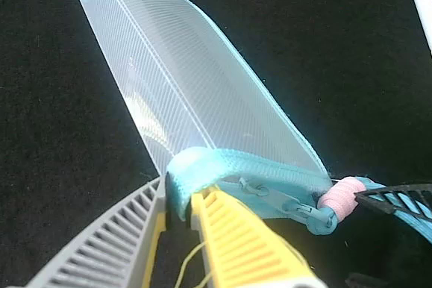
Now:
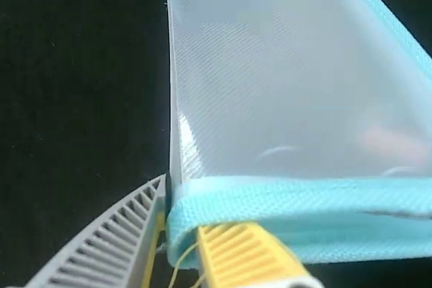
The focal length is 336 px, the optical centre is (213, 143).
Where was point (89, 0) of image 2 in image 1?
[65, 63]
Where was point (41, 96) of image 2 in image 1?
[33, 140]
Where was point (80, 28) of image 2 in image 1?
[60, 83]
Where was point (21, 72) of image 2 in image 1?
[16, 125]
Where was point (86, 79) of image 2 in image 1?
[68, 118]
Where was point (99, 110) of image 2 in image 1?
[81, 139]
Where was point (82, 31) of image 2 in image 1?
[62, 85]
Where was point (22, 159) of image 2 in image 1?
[21, 193]
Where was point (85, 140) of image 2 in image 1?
[72, 165]
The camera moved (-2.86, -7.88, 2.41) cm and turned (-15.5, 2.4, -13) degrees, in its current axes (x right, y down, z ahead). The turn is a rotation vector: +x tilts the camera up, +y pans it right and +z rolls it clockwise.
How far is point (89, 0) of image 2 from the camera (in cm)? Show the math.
Same point in image 1: (65, 63)
Lens distortion: small
With the camera's turn undone = (65, 63) rotated by (15.5, -2.4, 13) degrees = (64, -84)
Parallax in y = -84 - 0 = -84 px
Pixels from centre = -84 - 143 = -227 px
Depth = (focal length × move down - pixels from centre × move ahead) / parallax = (336 × (-7.88) - (-227) × 2.41) / (-84) = (-2647.68 - (-547.07)) / (-84) = -2100.61 / (-84) = 25.0 cm
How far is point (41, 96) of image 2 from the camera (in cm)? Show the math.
Same point in image 1: (33, 140)
Lens distortion: small
With the camera's turn undone = (33, 140) rotated by (15.5, -2.4, 13) degrees = (20, -1)
Parallax in y = -1 - 96 = -97 px
Pixels from centre = -1 - 143 = -144 px
Depth = (focal length × move down - pixels from centre × move ahead) / parallax = (336 × (-7.88) - (-144) × 2.41) / (-97) = (-2647.68 - (-347.04)) / (-97) = -2300.64 / (-97) = 23.7 cm
